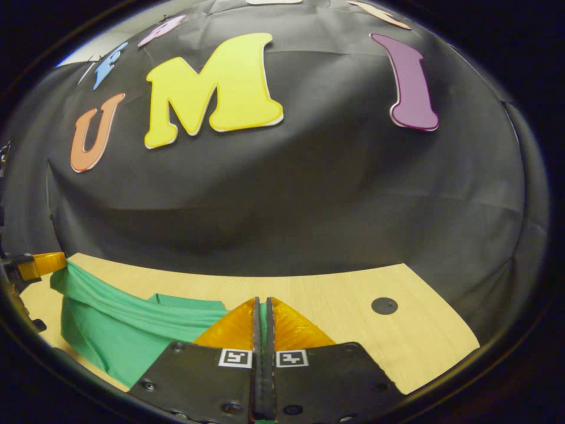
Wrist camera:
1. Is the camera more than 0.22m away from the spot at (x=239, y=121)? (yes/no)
yes
